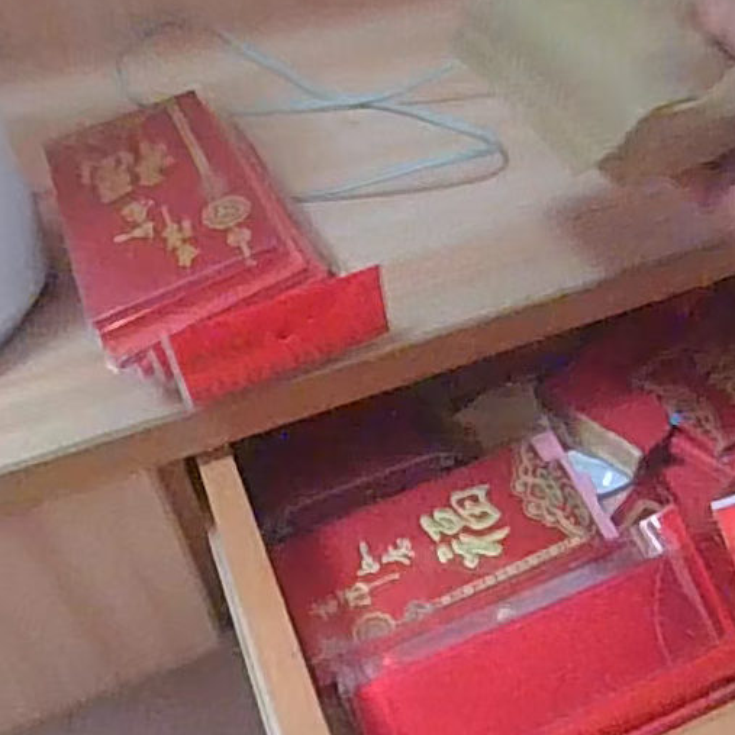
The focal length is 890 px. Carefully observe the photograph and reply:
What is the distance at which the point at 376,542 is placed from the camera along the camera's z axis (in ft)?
1.651

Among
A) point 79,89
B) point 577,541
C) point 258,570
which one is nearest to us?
point 258,570

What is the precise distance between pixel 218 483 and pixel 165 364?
6.6 cm

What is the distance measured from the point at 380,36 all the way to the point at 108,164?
1.448 feet

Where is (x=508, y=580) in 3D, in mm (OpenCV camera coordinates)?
(77, 116, 475)

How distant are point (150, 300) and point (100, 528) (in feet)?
0.422

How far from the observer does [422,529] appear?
1.654 ft

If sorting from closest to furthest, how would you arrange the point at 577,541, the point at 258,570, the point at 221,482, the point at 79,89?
1. the point at 258,570
2. the point at 221,482
3. the point at 577,541
4. the point at 79,89

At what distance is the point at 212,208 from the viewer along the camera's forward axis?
17.01 inches

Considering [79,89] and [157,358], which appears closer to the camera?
[157,358]

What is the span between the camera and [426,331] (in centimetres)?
44.0

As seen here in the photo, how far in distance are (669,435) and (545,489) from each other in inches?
3.41

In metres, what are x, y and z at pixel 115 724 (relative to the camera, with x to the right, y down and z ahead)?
(-0.353, 0.504, 1.282)

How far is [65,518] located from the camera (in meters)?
0.442

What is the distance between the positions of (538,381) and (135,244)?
0.264m

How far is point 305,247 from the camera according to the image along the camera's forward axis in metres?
0.415

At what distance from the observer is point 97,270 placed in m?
0.415

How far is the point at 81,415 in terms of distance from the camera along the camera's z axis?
0.411m

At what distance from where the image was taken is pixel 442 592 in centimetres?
47.9

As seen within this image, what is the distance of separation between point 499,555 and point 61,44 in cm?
54.8

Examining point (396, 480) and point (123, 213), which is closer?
point (123, 213)

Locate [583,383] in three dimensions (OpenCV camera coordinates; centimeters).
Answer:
(13.9, 1.0, 55.9)
